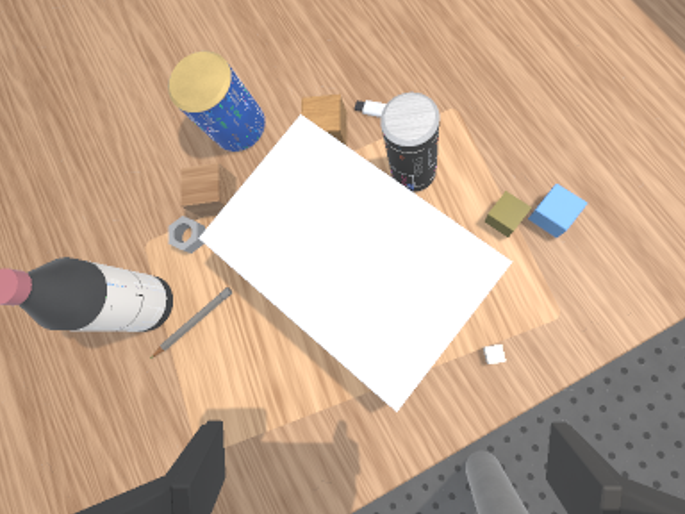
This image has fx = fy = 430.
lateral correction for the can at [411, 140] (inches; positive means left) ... -1.7
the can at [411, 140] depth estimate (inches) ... 14.8
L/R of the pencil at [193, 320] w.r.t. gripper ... left
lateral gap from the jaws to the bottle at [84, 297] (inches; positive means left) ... 10.1
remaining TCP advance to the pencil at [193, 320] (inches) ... 14.6
